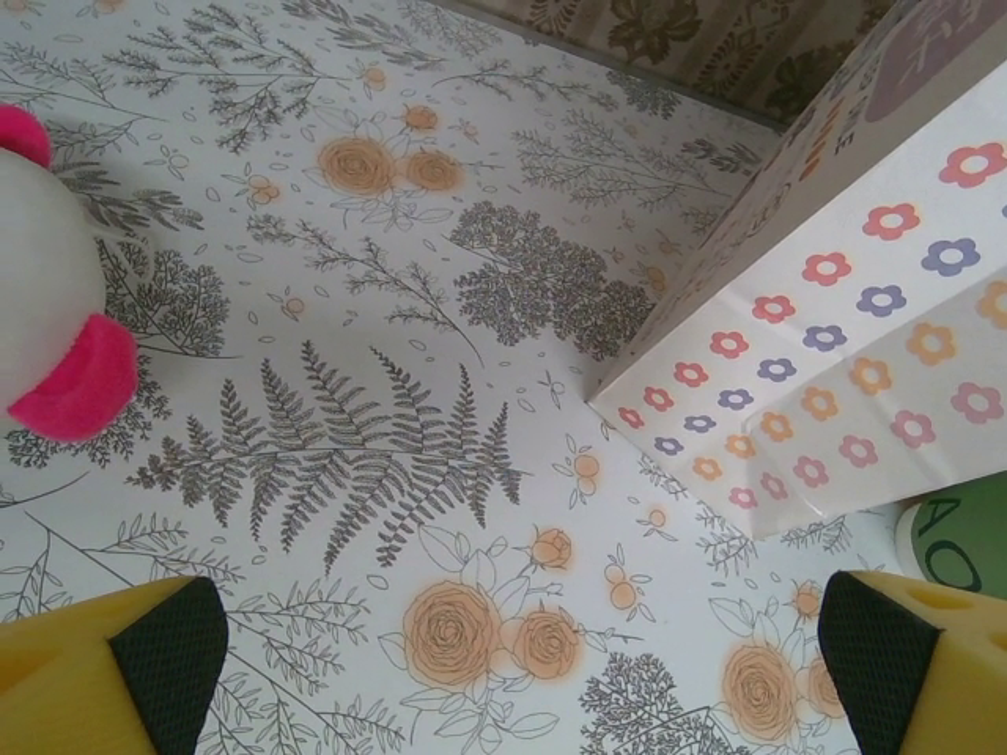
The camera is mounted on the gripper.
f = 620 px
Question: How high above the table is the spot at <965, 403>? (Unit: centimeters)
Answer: Approx. 14 centimeters

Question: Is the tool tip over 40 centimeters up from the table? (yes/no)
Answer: No

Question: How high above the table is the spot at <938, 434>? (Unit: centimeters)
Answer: Approx. 12 centimeters

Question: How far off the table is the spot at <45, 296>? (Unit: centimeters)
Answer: Approx. 7 centimeters

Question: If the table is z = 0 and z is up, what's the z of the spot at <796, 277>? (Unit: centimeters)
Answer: Approx. 13 centimeters

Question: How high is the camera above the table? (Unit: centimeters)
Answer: Approx. 26 centimeters

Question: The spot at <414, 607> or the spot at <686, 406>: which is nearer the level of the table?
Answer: The spot at <414, 607>

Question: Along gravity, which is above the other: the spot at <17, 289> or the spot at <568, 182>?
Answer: The spot at <17, 289>

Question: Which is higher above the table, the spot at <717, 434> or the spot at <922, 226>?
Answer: The spot at <922, 226>

